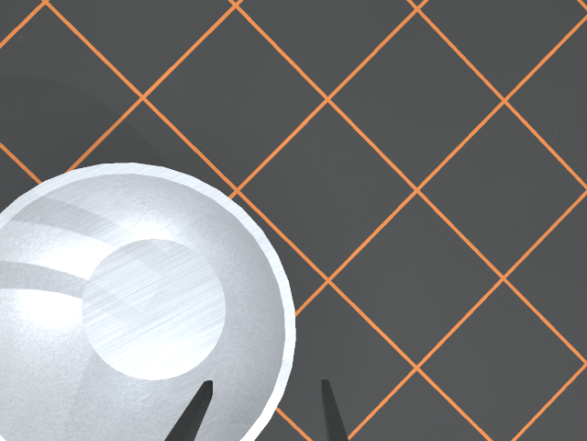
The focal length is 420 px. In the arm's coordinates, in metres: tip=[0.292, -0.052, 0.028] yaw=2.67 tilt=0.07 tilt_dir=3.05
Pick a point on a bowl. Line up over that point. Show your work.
Bowl: at (138, 310)
Where the gripper would land: (267, 363)
Error right in the image ~ -0.044 m
Error up in the image ~ 0.022 m
Image right, in the arm's axes = (cos(yaw), sin(yaw)) = (cos(2.67), sin(2.67)) = (-0.891, 0.454)
Image up, in the arm's axes = (-sin(yaw), cos(yaw)) = (-0.454, -0.891)
Move = error right * image right + error up * image up = -0.044 * (-0.891, 0.454) + 0.022 * (-0.454, -0.891) = (0.029, -0.040) m
New position = tip + move = (0.292, -0.052) + (0.029, -0.040) = (0.321, -0.092) m
Distance to move = sqrt(0.029**2 + (-0.040)**2) = 0.049 m
Lined up before moving (within 0.02 m)? 0.049 >= 0.02, so no
